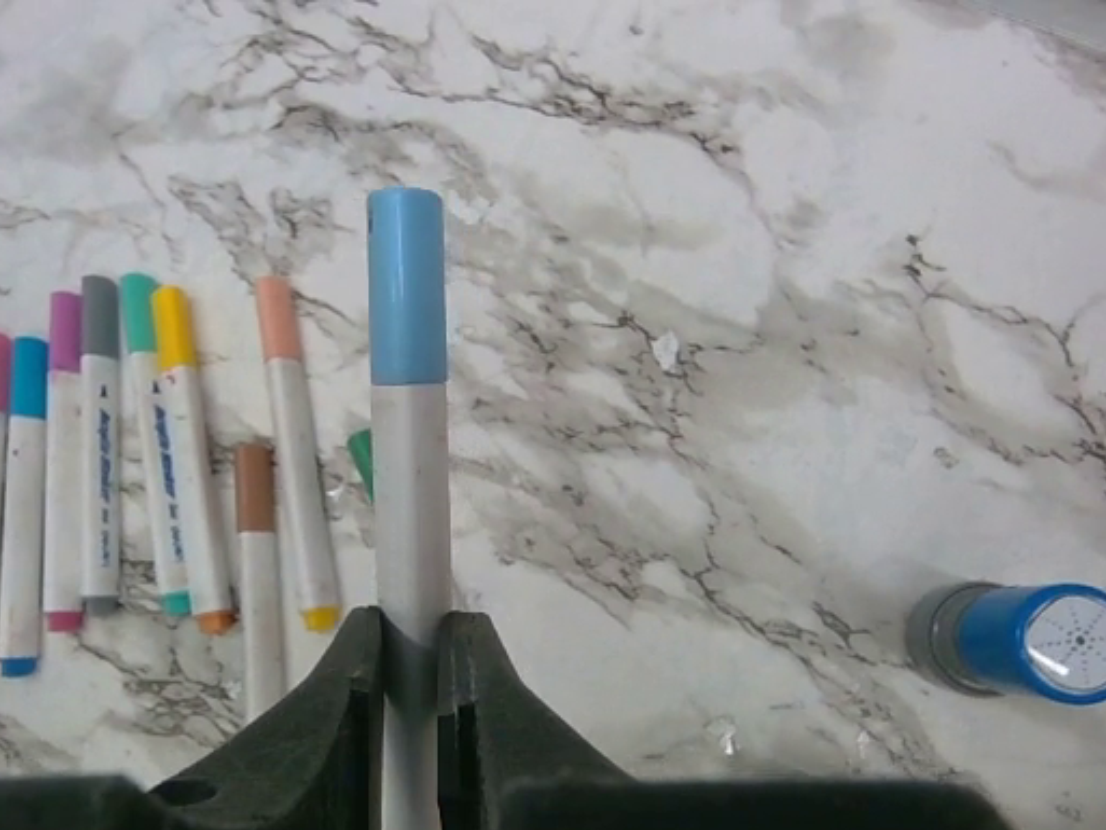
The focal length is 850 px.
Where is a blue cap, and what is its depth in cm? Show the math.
Location: (404, 216)
Edge pixels: (403, 188), (409, 384)
Size in the image = sqrt((409 - 403)**2 + (384 - 188)**2) = 196 px
Actual size ~ 3.0 cm
Distance from the camera = focal length * actual size / size in the image = 850 * 3.0 / 196 = 13.0 cm
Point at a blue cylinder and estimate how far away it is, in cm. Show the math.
Location: (1061, 641)
Edge pixels: (1046, 587), (1046, 697)
Size in the image = 697 - 587 = 110 px
Actual size ~ 2.5 cm
Distance from the camera = focal length * actual size / size in the image = 850 * 2.5 / 110 = 19.3 cm
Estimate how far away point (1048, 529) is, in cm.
24.9
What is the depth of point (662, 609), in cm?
26.6
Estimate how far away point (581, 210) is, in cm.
28.5
